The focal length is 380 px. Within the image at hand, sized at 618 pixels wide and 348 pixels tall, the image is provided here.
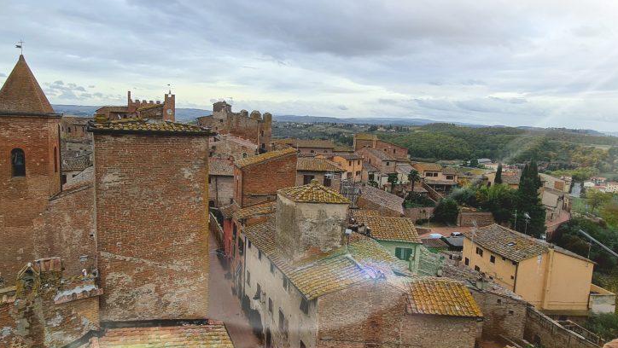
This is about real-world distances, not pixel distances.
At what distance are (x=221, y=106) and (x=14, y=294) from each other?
55.6 metres

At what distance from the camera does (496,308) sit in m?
19.0

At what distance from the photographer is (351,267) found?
1420 cm

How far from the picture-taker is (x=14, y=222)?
1544cm

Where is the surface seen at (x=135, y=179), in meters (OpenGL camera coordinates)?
(-4.57, -0.14, -9.64)

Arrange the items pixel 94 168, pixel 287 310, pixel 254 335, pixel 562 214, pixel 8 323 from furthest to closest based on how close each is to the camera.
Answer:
pixel 562 214
pixel 254 335
pixel 287 310
pixel 94 168
pixel 8 323

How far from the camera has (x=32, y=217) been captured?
15746 mm

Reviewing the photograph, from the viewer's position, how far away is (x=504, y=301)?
19.0 meters

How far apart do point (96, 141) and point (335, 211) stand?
9.21 meters

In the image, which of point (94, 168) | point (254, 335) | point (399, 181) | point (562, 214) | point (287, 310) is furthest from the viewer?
point (399, 181)

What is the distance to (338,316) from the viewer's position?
12.9 m

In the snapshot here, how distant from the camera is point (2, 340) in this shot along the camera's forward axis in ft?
24.3

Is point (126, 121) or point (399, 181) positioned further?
point (399, 181)

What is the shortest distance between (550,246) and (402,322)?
20085 mm

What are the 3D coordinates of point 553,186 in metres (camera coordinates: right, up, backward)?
(38.93, -1.90, -63.57)

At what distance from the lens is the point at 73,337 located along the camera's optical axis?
8.19 m

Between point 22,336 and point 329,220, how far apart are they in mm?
10497

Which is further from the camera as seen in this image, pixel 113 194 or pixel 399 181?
pixel 399 181

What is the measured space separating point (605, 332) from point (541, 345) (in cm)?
768

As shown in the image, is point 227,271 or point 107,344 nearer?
point 107,344

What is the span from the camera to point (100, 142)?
926 cm

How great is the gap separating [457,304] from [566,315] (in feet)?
64.9

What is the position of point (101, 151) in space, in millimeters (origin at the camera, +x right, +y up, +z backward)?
(-5286, 576, -9260)
